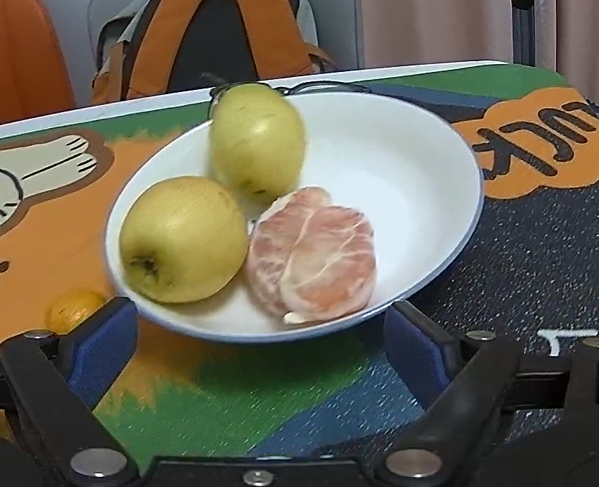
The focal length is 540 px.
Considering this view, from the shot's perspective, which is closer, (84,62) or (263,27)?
(263,27)

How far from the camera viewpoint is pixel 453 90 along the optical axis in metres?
0.410

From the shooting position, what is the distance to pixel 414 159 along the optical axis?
0.310 metres

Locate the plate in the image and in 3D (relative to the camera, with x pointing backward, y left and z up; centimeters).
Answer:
(430, 165), at (-29.9, -7.5, 4.3)

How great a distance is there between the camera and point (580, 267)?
253mm

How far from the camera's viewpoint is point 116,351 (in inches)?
4.48

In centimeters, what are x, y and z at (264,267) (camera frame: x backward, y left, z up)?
(-25.9, 1.7, -1.2)

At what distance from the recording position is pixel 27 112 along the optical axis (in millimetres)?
1018

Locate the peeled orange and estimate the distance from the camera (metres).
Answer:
[311,255], 0.246 metres

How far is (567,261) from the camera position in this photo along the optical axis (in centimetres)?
25.9

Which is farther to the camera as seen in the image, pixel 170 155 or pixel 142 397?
pixel 170 155

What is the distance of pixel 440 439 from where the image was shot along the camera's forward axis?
0.219ft

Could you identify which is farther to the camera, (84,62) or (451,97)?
(84,62)

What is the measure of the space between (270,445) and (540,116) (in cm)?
29.5

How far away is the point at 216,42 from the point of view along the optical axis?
2.237 ft

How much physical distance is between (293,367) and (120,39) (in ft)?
2.250

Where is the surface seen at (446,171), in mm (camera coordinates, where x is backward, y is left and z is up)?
(-287, -81, 38)

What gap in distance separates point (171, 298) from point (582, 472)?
209 millimetres

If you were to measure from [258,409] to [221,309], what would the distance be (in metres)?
0.058
